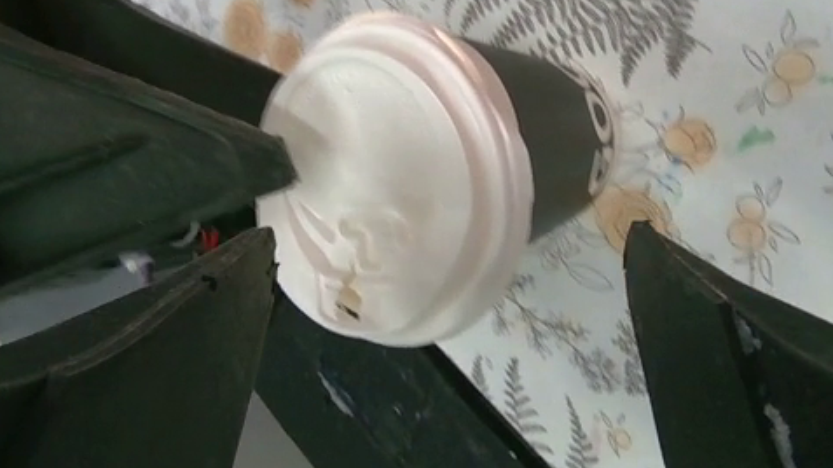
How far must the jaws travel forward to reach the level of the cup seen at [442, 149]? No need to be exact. The axial distance from the jaws to the cup seen at [442, 149] is 0.03 metres.
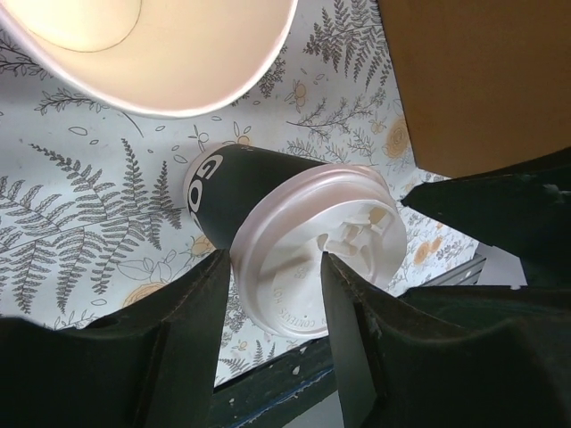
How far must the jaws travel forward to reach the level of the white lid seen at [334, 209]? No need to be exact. The axial distance from the jaws to the white lid seen at [334, 209] is 0.01 metres.
